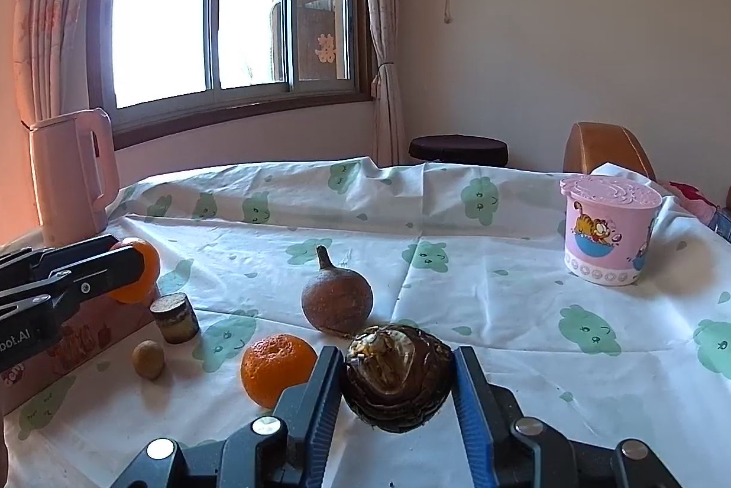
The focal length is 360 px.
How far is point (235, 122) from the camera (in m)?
1.461
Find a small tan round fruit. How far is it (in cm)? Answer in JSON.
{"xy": [148, 358], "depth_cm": 19.5}
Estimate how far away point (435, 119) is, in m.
2.454
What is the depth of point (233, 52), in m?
1.433
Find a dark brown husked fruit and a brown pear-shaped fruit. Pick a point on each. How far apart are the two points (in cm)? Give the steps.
Dark brown husked fruit: at (397, 378), depth ≈ 10.5 cm
Brown pear-shaped fruit: at (336, 299), depth ≈ 23.3 cm
Gap in the image plane ≈ 3.9 cm
Depth gap = 23.3 - 10.5 = 12.8 cm
Distance = sqrt(gap in the image plane^2 + depth gap^2) = sqrt(3.9^2 + 12.8^2) = 13.4 cm
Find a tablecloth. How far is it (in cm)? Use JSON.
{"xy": [508, 328], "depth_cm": 25.1}
